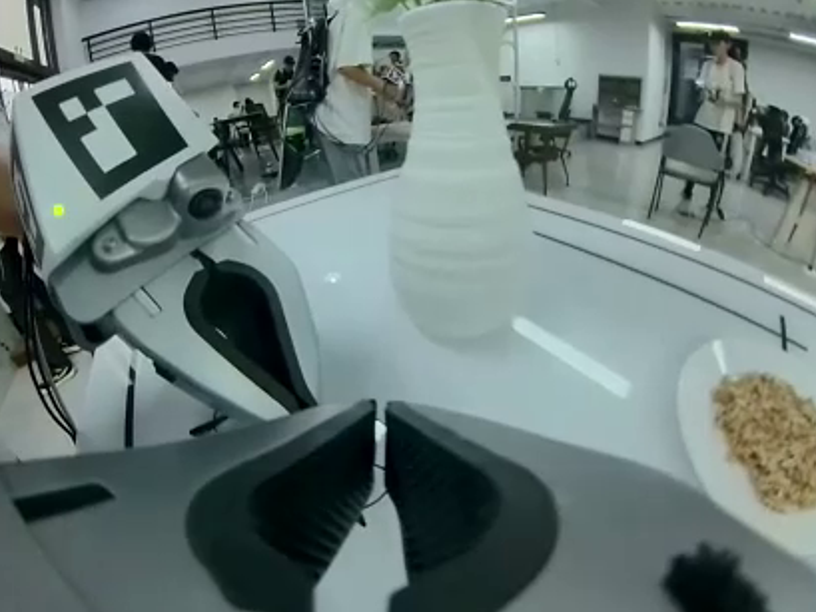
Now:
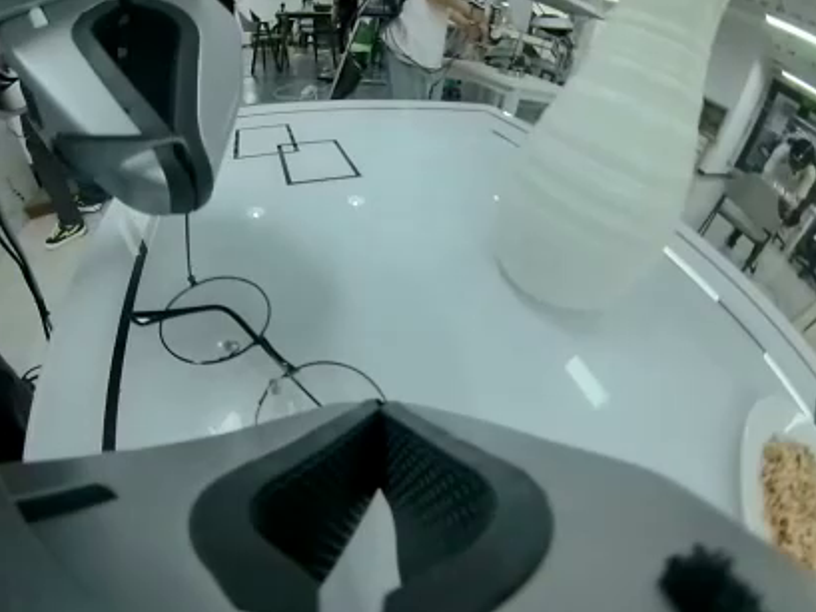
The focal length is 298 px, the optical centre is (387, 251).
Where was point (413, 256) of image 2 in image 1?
[344, 330]
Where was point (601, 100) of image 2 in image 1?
[425, 180]
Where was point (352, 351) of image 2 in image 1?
hidden
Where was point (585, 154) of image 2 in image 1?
[424, 223]
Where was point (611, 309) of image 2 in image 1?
[523, 323]
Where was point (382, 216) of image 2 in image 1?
[317, 303]
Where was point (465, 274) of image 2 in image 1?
[388, 333]
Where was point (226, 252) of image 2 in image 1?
hidden
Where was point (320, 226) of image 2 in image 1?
hidden
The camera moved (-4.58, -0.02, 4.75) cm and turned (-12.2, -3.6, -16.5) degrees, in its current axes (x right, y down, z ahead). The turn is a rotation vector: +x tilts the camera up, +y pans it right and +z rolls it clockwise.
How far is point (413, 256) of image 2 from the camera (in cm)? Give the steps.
In image 1: (344, 330)
Lens distortion: small
Corrected for the turn = (344, 330) rotated by (12.2, 3.6, 16.5) degrees = (353, 253)
Parallax in x = 353 − 413 = -60 px
Pixels from centre = 353 − 387 = -34 px
Depth = (focal length × move right − pixels from centre × move ahead) ÷ parallax = (298 × (-4.58) − (-34) × 4.75) ÷ (-60) = (-1364.84 − (-161.5)) ÷ (-60) = -1203.34 ÷ (-60) = 20.1 cm
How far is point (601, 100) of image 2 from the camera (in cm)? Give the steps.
In image 1: (425, 180)
Lens distortion: too large to triangulate
Estimated depth ≈ 10.5 cm
